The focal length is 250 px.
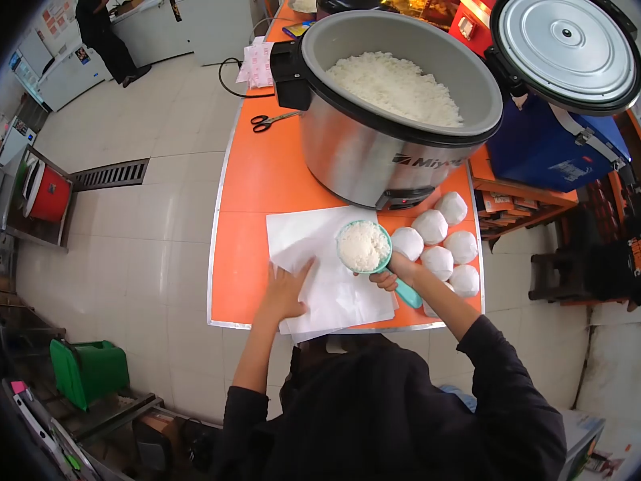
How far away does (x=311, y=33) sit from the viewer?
29.1 cm

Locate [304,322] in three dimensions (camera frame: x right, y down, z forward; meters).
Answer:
(-0.035, 0.175, 0.503)

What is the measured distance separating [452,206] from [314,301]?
1.285 feet

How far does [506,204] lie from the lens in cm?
75.0

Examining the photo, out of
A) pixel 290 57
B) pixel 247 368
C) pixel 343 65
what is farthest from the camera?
pixel 343 65

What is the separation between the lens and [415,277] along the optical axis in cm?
41.0

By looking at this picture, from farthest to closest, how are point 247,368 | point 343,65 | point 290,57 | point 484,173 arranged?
1. point 484,173
2. point 343,65
3. point 247,368
4. point 290,57

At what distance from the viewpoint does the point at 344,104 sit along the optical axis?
27.7cm

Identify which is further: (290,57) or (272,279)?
(272,279)

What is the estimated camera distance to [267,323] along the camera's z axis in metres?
0.401

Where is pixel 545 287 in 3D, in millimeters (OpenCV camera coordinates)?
(1719, 377, 1265)

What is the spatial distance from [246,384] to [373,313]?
30.2 cm

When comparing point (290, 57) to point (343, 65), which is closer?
point (290, 57)

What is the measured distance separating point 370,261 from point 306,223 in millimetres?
203

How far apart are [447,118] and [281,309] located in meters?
0.519

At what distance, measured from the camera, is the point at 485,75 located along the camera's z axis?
0.305m

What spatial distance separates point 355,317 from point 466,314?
0.238 meters

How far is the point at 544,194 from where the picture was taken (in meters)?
0.595

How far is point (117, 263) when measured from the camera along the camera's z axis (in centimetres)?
143.1

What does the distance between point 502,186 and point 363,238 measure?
1.906 feet

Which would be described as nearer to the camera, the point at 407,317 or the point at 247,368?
the point at 247,368

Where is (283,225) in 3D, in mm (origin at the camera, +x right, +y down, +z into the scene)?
(-85, -35, 555)

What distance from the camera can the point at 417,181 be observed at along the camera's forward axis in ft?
1.526
